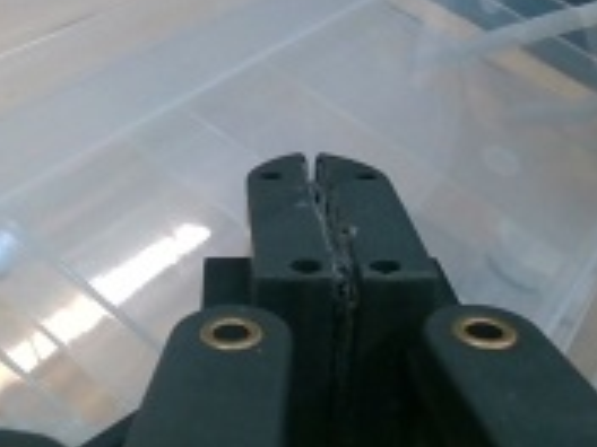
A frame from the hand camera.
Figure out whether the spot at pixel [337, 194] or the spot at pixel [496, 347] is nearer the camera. The spot at pixel [496, 347].
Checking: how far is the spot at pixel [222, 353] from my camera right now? 7.5 centimetres.
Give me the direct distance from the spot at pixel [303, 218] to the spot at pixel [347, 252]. 0.9 centimetres.
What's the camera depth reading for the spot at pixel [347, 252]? 9.7 centimetres.
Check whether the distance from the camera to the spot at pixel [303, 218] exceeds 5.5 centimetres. Yes.
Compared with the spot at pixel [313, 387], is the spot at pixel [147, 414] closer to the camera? Yes.
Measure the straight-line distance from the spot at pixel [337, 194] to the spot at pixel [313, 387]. 3.4 centimetres.
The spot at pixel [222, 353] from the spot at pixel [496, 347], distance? 2.8 centimetres.
